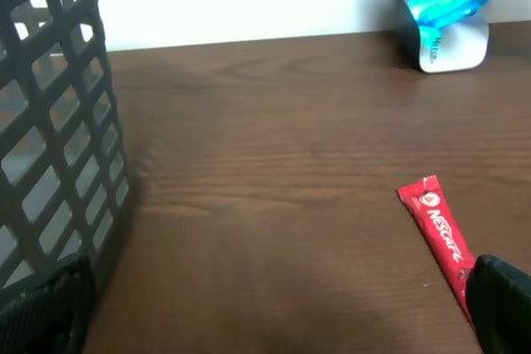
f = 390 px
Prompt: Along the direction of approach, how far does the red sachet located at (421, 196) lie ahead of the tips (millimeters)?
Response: 189

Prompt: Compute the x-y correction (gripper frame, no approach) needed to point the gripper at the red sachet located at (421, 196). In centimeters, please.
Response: 12 to the right, 11 down

